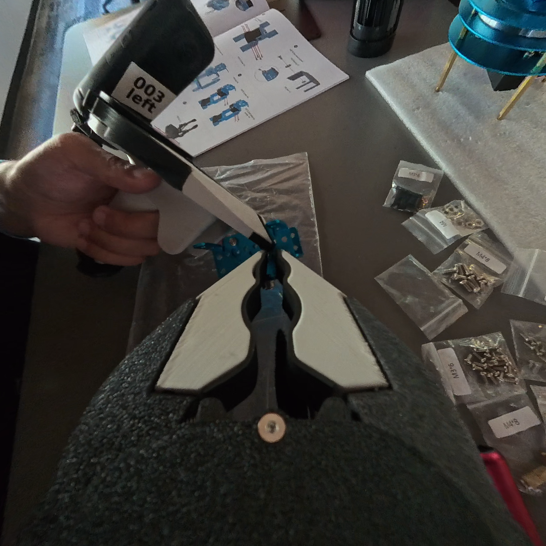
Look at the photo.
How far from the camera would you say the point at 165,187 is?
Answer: 16.0 centimetres.
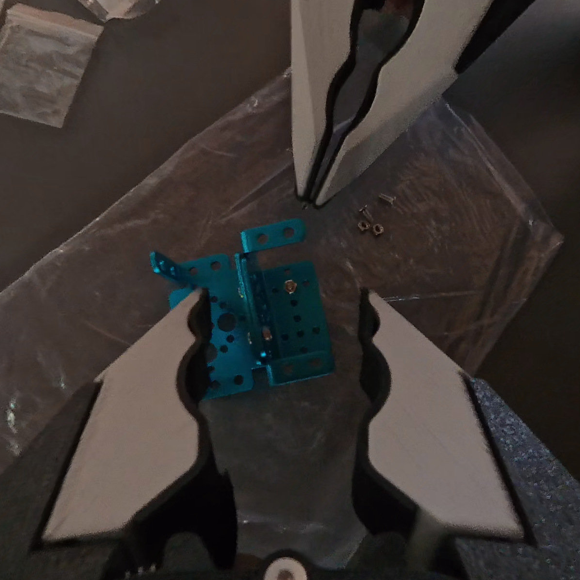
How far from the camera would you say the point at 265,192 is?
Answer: 19.4 centimetres.
